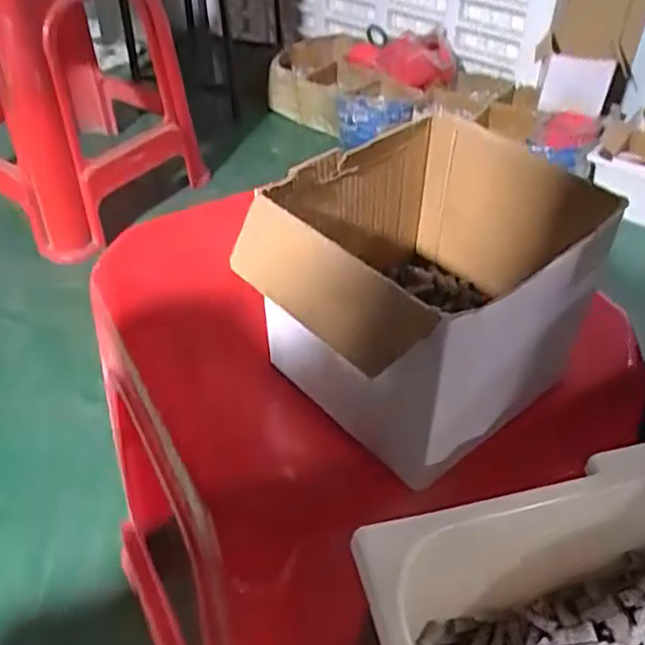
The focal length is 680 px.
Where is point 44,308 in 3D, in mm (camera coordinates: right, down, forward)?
(-430, -22, 1050)

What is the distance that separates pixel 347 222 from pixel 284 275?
83mm

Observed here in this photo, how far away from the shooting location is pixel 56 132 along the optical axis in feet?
4.351

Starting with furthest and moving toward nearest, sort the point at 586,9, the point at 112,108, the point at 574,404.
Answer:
1. the point at 112,108
2. the point at 586,9
3. the point at 574,404

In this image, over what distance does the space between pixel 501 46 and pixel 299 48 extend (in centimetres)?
41.7

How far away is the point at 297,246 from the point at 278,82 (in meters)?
1.234

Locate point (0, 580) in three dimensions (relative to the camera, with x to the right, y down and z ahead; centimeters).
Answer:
(-38.8, 31.0, 81.4)

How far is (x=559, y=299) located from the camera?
0.313 m

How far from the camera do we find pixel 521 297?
0.927ft

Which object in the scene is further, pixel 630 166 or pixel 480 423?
pixel 630 166

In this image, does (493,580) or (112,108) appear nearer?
(493,580)

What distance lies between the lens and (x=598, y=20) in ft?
3.732

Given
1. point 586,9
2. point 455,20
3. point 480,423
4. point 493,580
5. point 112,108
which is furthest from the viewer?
point 112,108

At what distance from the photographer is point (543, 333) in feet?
1.077

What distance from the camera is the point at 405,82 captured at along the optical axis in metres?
1.296

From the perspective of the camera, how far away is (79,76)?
70.83 inches

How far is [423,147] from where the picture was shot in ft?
1.245

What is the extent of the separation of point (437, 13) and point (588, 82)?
29.2 cm

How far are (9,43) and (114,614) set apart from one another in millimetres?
1035

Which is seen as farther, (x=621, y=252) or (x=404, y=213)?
(x=621, y=252)

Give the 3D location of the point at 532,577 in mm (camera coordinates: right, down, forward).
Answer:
(89, 108, 289)

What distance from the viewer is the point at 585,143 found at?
45.72 inches

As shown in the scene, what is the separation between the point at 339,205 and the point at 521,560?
0.660 feet
